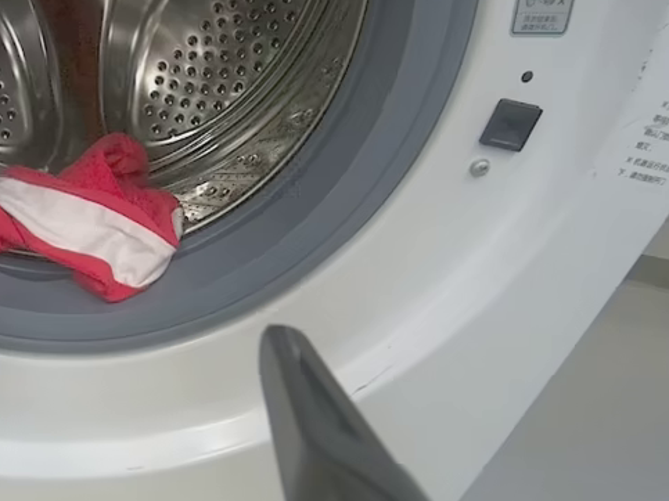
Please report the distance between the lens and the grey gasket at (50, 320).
The grey gasket at (50, 320) sits about 0.332 metres away.
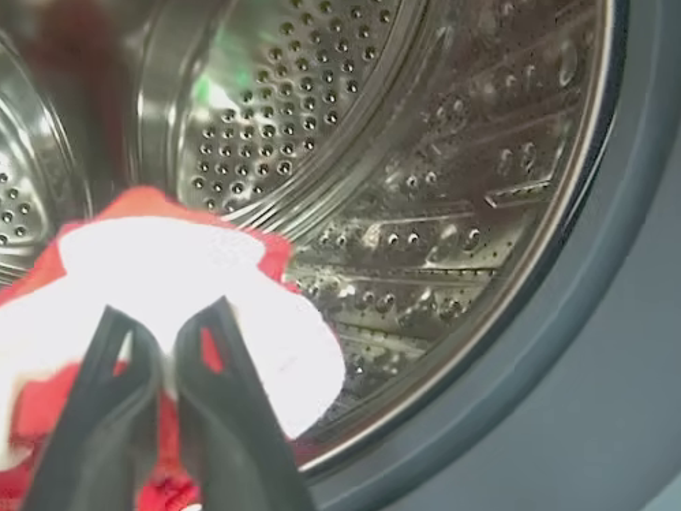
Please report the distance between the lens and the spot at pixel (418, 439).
The spot at pixel (418, 439) sits about 0.247 metres away.
